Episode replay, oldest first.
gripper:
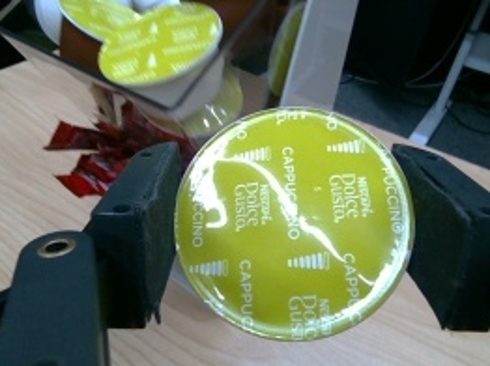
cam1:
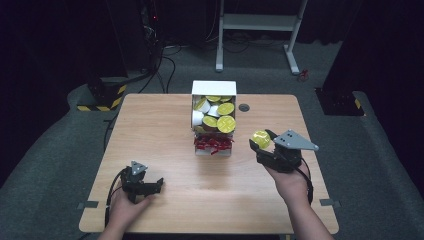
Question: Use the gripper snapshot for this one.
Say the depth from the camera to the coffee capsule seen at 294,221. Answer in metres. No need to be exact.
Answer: 0.08 m

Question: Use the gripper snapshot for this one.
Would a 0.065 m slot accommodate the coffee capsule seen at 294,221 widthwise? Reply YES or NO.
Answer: YES

